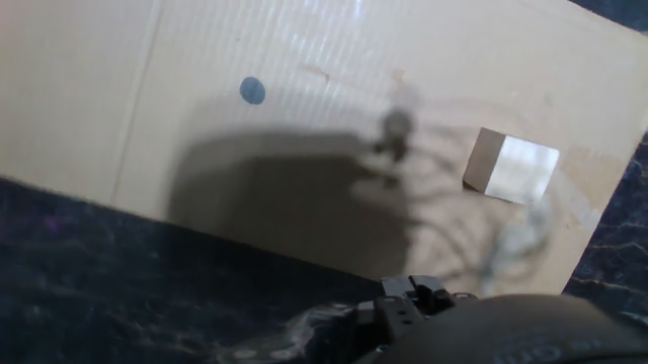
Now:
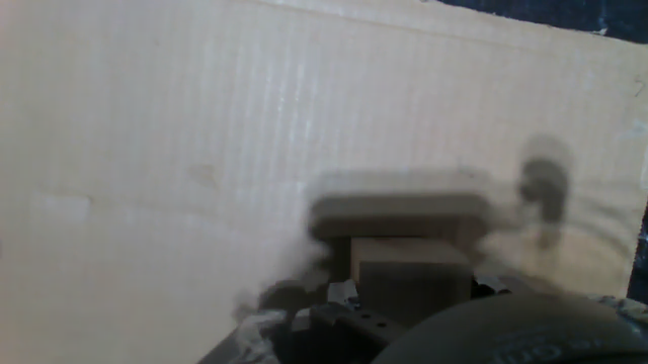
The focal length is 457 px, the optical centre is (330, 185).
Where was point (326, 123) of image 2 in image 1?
[474, 57]
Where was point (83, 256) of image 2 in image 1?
[314, 113]
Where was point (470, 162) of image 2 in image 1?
[550, 96]
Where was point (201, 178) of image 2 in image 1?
[394, 78]
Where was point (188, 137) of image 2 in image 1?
[392, 50]
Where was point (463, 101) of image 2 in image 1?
[556, 58]
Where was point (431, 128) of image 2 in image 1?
[534, 72]
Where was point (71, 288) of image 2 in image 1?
[302, 131]
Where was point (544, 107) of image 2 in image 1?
[600, 71]
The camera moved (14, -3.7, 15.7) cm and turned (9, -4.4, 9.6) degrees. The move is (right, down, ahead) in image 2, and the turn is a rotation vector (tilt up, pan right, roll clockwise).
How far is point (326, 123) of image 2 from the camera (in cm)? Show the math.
Match in image 1: (474, 57)
Lens distortion: small
Without the rotation = (474, 57) rotated by (-9, 4.4, -9.6) degrees = (490, 105)
Shift in x = 490 - 326 = 164 px
Pixels from centre = 490 - 330 = 160 px
Depth = (focal length * move right - pixels from centre * move ahead) / shift = (457 * 14 - 160 * 15.7) / 164 = (6398 - 2512) / 164 = 3886 / 164 = 23.7 cm
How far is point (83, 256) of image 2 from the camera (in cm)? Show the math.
Match in image 1: (314, 113)
Lens distortion: small
Without the rotation = (314, 113) rotated by (-9, 4.4, -9.6) degrees = (343, 186)
Shift in x = 343 - 83 = 260 px
Pixels from centre = 343 - 330 = 13 px
Depth = (focal length * move right - pixels from centre * move ahead) / shift = (457 * 14 - 13 * 15.7) / 260 = (6398 - 204.1) / 260 = 6193.9 / 260 = 23.8 cm
